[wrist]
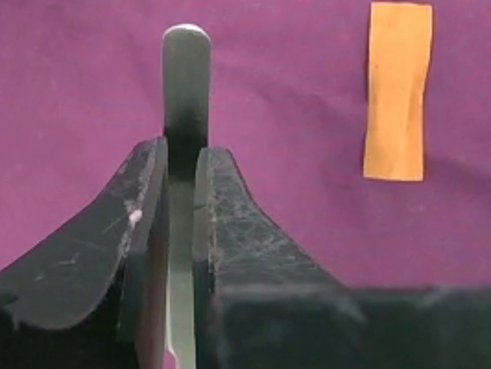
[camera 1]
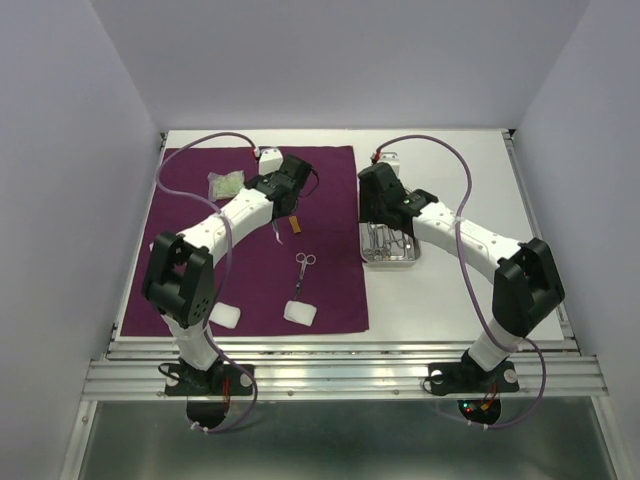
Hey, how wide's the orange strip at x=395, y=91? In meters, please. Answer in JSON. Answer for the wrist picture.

{"result_m": 0.019}

